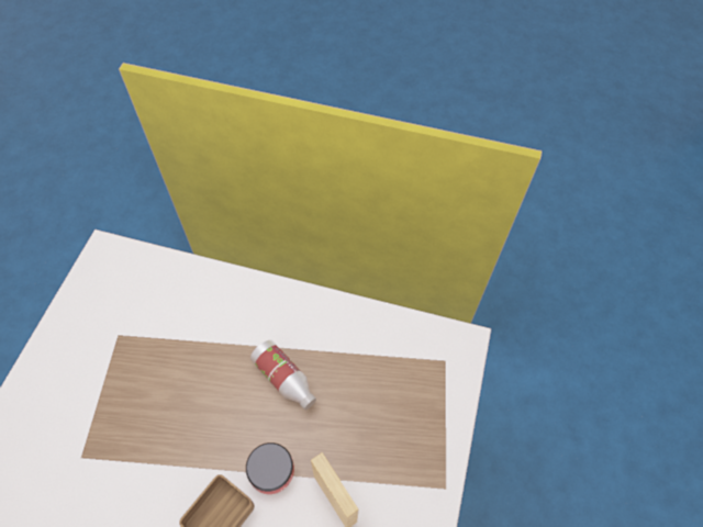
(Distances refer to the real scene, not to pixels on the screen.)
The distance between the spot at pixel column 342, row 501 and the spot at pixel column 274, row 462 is 18.0 centimeters.
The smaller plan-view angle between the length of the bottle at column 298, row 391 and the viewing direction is 44 degrees.
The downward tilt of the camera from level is 59 degrees.
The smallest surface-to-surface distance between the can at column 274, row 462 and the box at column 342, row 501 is 3.7 centimeters.
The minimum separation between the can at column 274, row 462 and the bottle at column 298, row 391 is 7.6 centimeters.
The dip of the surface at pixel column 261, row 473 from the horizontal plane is 0 degrees.
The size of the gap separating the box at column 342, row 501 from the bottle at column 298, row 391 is 11.2 centimeters.
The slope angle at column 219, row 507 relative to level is 0 degrees.
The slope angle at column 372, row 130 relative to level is 90 degrees.
